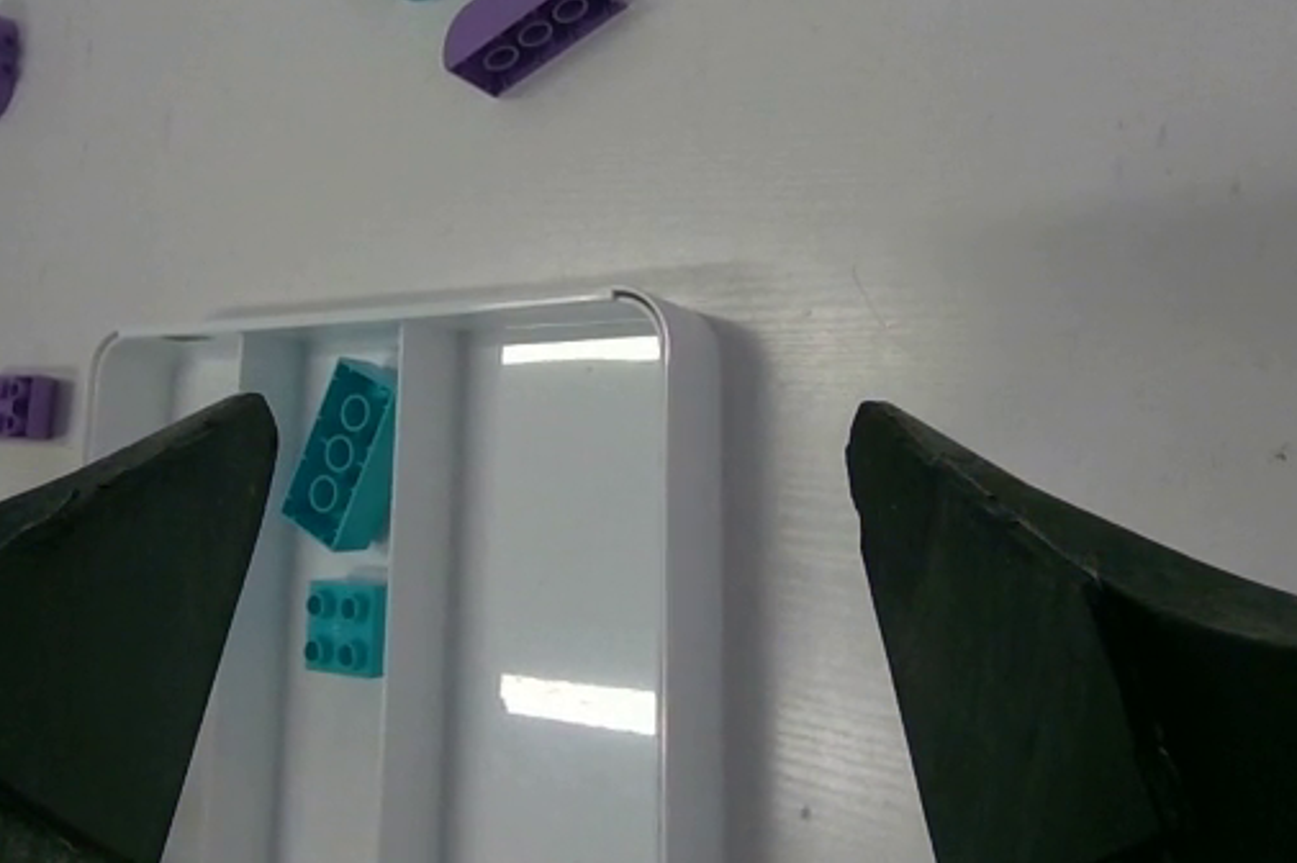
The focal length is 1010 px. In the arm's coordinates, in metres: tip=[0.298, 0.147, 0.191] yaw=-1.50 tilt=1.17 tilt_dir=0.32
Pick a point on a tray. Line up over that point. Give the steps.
Tray: at (525, 766)
Where the gripper would land: (889, 474)
Offset right in the picture ≈ -0.127 m
Offset up in the picture ≈ -0.094 m
Picture right, in the arm's axes = (cos(yaw), sin(yaw)) = (cos(-1.50), sin(-1.50)) = (0.071, -0.997)
Picture up, in the arm's axes = (-sin(yaw), cos(yaw)) = (0.997, 0.071)
Move = offset right × picture right + offset up × picture up = -0.127 × (0.071, -0.997) + (-0.094) × (0.997, 0.071) = (-0.103, 0.120) m
New position = tip + move = (0.298, 0.147) + (-0.103, 0.120) = (0.195, 0.267) m
Distance to move = √((-0.103)² + 0.120²) = 0.158 m
Lined up before the move (within 0.02 m)? 0.158 ≥ 0.02, so no
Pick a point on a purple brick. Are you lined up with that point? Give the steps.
Purple brick: at (548, 6)
Where the gripper would land: (889, 474)
Offset right in the picture ≈ -0.102 m
Offset up in the picture ≈ 0.166 m
Picture right, in the arm's axes = (cos(yaw), sin(yaw)) = (cos(-1.50), sin(-1.50)) = (0.071, -0.997)
Picture up, in the arm's axes = (-sin(yaw), cos(yaw)) = (0.997, 0.071)
Move = offset right × picture right + offset up × picture up = -0.102 × (0.071, -0.997) + 0.166 × (0.997, 0.071) = (0.158, 0.113) m
New position = tip + move = (0.298, 0.147) + (0.158, 0.113) = (0.456, 0.260) m
Distance to move = √(0.158² + 0.113²) = 0.194 m
Lined up (within 0.02 m)? 0.194 ≥ 0.02, so no
